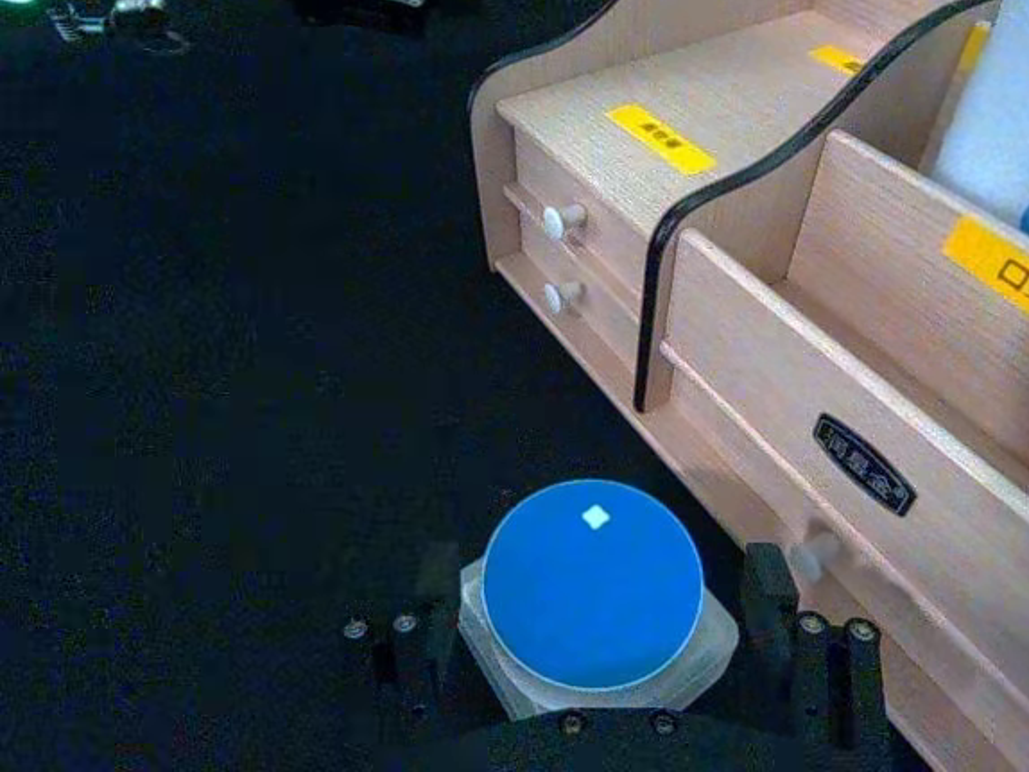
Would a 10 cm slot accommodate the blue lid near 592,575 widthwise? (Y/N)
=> Y.
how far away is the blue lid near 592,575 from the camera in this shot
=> Approximately 16.9 cm.
